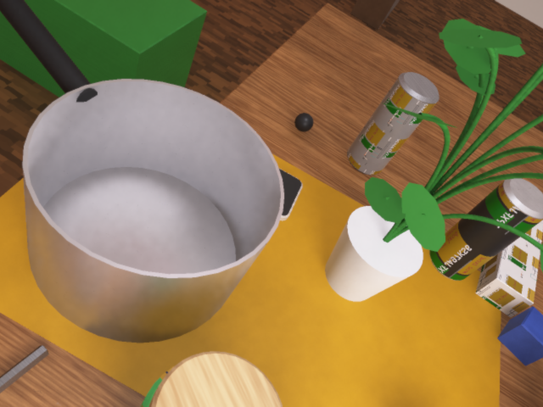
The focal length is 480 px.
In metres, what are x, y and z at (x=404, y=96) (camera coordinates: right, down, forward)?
(0.150, -0.122, 0.555)

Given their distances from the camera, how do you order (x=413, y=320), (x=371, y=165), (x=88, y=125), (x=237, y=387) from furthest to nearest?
(x=371, y=165), (x=413, y=320), (x=88, y=125), (x=237, y=387)

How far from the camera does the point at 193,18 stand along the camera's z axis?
5.556ft

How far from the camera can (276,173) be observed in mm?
414

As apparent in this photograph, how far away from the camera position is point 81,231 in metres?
0.434

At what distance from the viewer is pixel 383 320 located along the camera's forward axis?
0.506 m

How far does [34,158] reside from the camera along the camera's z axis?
1.199 feet

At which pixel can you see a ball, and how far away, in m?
(304, 122), 0.634 m

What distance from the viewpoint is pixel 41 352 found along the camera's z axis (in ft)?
1.168

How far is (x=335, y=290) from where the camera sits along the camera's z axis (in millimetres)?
504

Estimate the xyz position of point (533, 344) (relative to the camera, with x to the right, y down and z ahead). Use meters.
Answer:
(0.275, 0.149, 0.522)

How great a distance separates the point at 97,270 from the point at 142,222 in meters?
0.156

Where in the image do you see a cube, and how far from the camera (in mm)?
[529,336], 521 mm

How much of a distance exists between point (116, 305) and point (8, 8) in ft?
0.876

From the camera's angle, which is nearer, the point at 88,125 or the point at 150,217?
the point at 88,125

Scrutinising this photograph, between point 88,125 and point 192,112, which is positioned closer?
point 88,125

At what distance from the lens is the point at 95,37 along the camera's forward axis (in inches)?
59.16

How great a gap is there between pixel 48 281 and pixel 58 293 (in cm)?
1.2

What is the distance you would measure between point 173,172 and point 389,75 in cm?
48.6

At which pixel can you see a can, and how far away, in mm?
[485, 237], 521 mm
